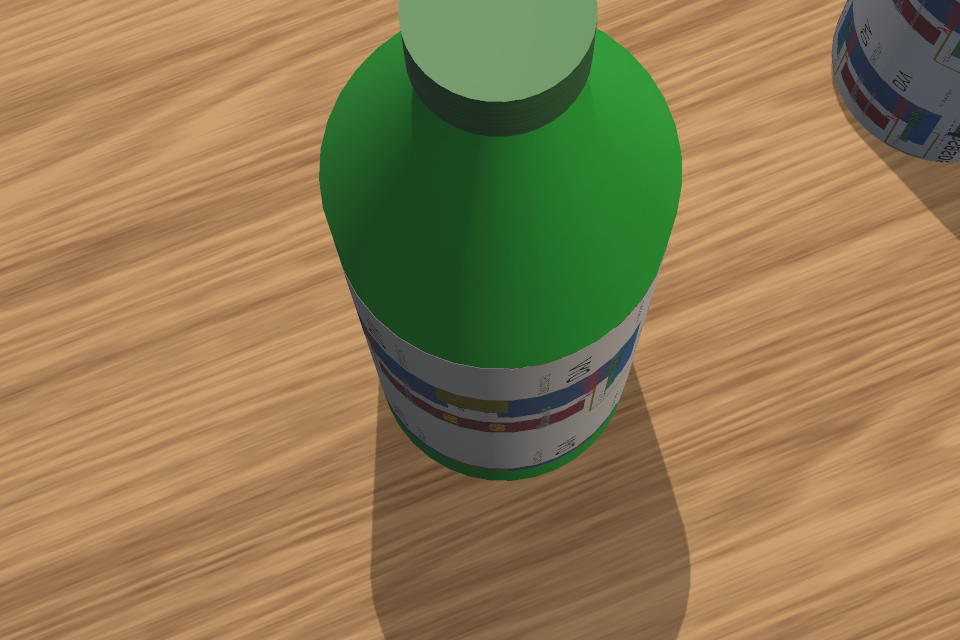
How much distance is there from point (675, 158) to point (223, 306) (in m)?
0.184

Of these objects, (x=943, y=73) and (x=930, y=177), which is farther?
(x=930, y=177)

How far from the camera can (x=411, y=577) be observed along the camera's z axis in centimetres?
40.9

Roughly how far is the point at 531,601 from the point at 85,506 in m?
0.124

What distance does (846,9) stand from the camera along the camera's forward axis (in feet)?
1.398

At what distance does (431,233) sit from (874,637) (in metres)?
0.204

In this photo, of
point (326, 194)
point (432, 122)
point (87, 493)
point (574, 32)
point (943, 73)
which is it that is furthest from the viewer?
point (87, 493)

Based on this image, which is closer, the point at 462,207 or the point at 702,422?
the point at 462,207

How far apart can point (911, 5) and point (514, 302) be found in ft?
0.529

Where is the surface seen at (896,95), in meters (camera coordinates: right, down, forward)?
(0.112, -0.060, 0.409)

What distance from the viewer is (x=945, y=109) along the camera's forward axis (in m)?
0.402

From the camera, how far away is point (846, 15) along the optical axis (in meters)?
0.424

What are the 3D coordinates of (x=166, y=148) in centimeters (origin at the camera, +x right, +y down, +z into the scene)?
(-9.2, -5.0, 44.5)

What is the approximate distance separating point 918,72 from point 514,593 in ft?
0.566

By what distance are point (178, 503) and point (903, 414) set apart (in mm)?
200

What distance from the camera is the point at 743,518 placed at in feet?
1.350

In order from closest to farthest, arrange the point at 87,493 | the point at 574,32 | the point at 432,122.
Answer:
the point at 574,32 < the point at 432,122 < the point at 87,493

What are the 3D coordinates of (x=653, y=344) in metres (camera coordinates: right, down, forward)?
(0.049, 0.007, 0.426)

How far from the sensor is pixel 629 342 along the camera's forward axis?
332mm

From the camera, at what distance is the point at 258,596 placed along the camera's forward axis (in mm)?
408

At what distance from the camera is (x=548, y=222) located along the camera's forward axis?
260mm

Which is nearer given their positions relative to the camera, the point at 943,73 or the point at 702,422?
the point at 943,73

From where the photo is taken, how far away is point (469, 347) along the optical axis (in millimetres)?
285
